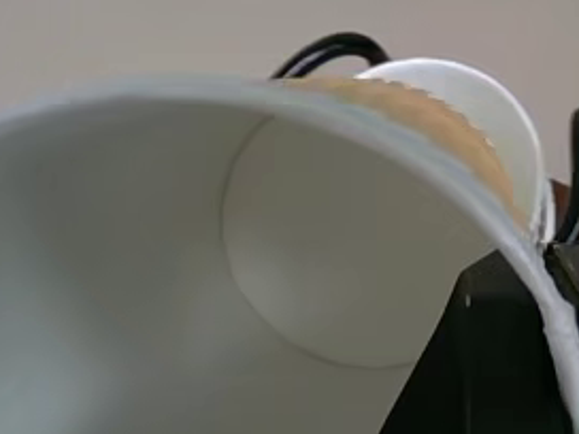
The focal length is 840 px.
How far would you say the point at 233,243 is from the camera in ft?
0.484

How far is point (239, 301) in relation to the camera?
14.9cm

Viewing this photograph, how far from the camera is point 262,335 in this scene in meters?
0.150

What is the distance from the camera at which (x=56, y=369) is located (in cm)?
10.7

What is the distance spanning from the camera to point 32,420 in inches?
4.04

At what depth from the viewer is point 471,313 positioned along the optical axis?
0.229 feet

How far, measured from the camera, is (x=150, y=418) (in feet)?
0.397
